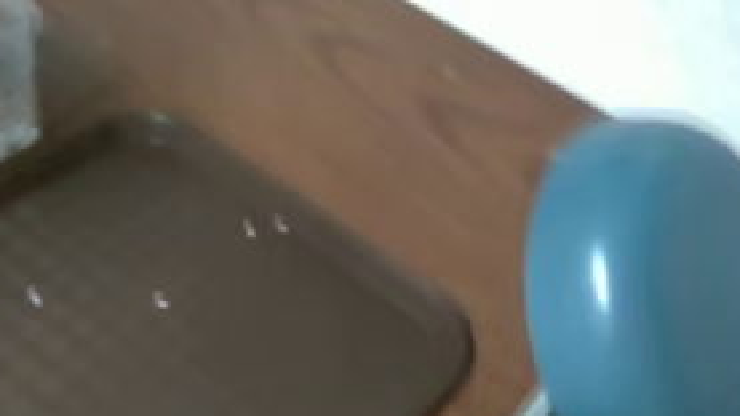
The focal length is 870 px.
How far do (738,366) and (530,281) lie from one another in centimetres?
11.6

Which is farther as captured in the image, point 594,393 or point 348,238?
point 348,238

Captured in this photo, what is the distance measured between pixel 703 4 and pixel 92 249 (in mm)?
439

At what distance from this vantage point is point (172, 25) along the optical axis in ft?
2.32

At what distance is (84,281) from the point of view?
1.721 feet

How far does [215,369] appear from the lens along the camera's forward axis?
49.2cm

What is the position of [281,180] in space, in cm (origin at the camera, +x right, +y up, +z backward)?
(-5.8, 1.9, -60.4)

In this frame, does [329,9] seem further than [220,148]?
Yes

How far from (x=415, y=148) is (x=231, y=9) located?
0.21 meters

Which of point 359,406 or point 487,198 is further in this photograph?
point 487,198

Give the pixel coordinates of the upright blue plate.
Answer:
[666,300]

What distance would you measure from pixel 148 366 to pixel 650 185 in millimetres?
287

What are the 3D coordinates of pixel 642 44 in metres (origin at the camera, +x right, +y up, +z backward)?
(0.207, 0.124, -0.642)

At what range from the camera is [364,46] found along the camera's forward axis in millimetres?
723

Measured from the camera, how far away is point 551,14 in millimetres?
678

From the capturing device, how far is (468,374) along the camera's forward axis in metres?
0.51

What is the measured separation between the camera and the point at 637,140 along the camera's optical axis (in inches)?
16.23

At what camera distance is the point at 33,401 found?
0.47m
